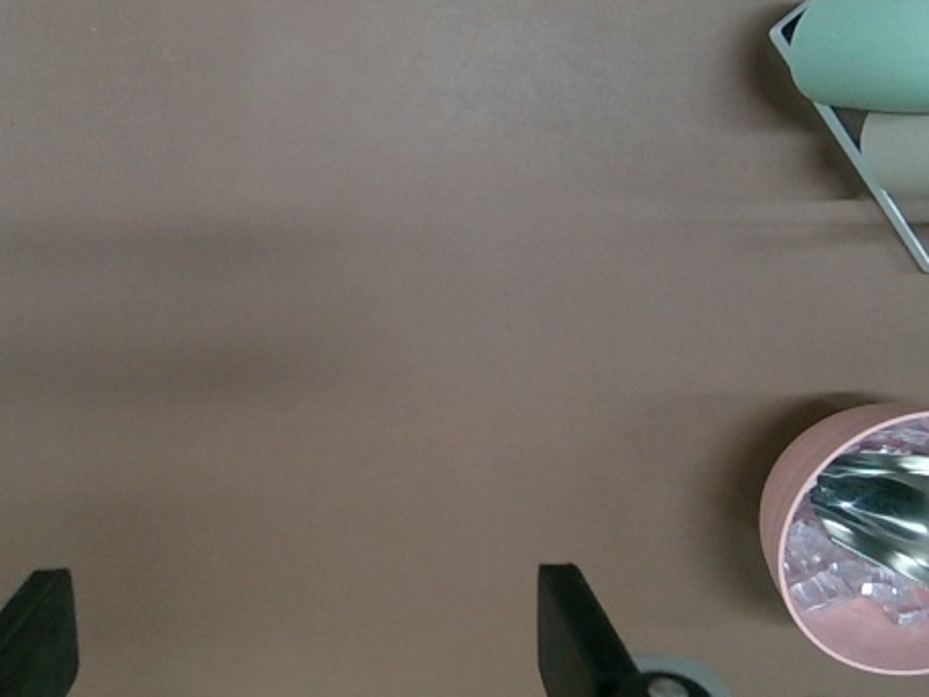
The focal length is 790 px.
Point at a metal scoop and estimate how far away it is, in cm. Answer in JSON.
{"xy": [925, 517], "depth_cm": 55.6}
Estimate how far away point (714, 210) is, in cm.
57.8
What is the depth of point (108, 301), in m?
0.592
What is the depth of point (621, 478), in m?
0.619
